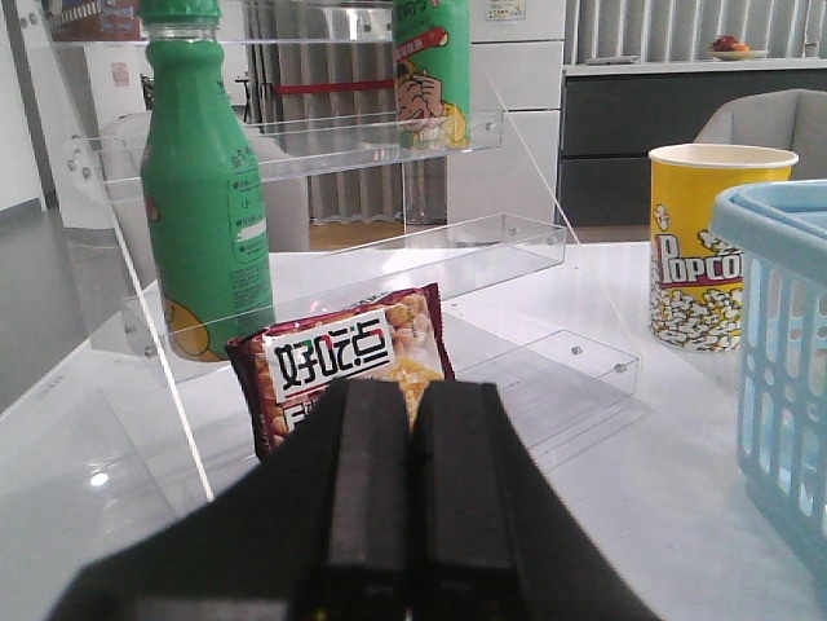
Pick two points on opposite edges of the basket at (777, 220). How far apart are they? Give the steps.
Real size ≈ 19.9 cm
Opposite edges: (768, 184), (768, 516)
Size in pixels = 516 - 184 = 332 px
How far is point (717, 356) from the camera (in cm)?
58.6
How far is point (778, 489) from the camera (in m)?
0.37
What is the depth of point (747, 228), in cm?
32.9
